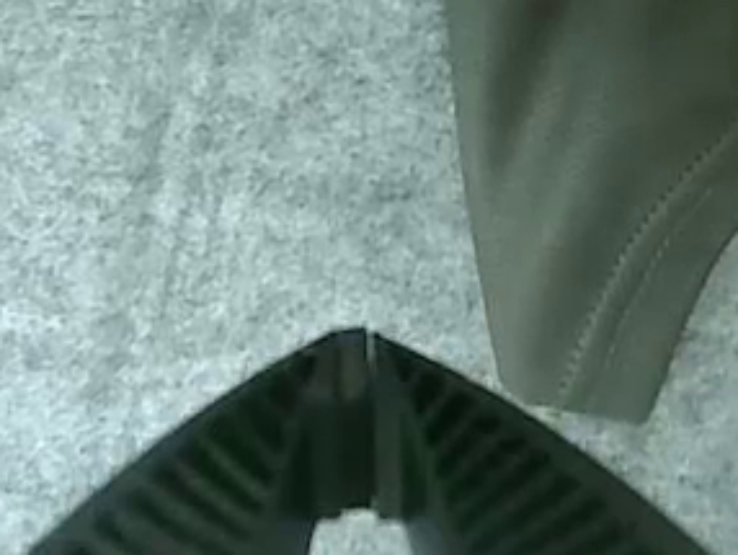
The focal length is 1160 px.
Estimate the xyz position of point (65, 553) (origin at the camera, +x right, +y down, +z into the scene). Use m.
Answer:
(-0.024, 0.021, 0.096)

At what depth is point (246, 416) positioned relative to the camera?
0.376ft

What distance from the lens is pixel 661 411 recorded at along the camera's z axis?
8.64 inches

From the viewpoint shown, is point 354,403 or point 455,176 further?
point 455,176

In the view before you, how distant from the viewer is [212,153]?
0.207 meters

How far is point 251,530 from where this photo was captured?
0.097m

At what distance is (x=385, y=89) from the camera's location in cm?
20.2

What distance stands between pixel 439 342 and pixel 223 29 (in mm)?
69

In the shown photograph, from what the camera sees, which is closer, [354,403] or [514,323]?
[354,403]

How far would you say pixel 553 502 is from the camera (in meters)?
0.101

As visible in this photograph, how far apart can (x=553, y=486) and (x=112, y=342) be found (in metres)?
0.133

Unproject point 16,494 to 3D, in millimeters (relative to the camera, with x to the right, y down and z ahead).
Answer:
(-67, 41, 231)

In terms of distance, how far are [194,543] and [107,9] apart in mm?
127

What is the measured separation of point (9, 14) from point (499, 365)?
0.105 metres

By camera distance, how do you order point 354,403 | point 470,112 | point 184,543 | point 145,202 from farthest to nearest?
point 145,202
point 470,112
point 354,403
point 184,543

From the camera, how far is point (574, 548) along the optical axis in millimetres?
95

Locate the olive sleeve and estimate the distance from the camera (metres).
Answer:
[620, 65], 0.177 metres

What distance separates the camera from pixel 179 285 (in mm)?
216
